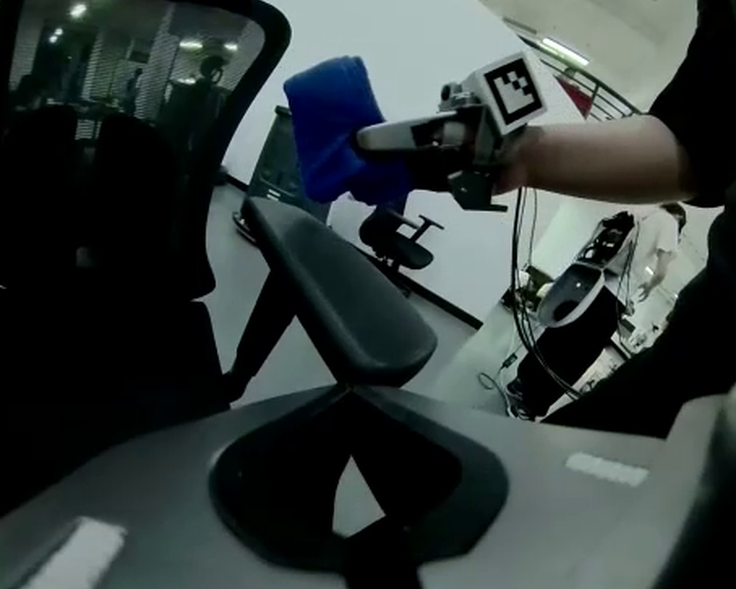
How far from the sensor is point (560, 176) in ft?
0.67

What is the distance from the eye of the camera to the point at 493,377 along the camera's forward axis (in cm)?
173.2

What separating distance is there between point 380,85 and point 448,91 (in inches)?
86.77

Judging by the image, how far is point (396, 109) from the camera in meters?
1.76

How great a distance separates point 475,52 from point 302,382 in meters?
2.69

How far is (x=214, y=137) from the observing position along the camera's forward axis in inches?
11.42

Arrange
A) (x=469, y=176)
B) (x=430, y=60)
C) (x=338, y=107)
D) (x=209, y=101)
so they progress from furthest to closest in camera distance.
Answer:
(x=430, y=60) → (x=209, y=101) → (x=469, y=176) → (x=338, y=107)

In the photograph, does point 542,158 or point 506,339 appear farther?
point 506,339

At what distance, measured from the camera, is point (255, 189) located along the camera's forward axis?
1584 mm

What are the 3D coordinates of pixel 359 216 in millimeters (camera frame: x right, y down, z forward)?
(-75, -695, 2102)

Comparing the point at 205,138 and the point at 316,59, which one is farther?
the point at 316,59

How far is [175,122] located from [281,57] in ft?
0.68

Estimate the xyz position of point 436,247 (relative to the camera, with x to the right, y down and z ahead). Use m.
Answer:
(0.617, -0.412, 2.117)

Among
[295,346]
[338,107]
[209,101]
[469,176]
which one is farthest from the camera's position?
[295,346]

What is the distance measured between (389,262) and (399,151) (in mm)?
1914

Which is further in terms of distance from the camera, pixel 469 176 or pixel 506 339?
pixel 506 339

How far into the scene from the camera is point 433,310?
2172 millimetres

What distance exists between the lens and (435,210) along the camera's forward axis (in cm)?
199.7

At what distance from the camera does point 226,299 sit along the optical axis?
45.97 inches

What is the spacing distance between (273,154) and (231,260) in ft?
2.61

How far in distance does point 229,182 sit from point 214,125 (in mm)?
2775

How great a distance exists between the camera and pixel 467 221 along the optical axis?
1.96 m

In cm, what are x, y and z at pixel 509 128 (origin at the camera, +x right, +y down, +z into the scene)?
(12.9, -14.2, 17.2)
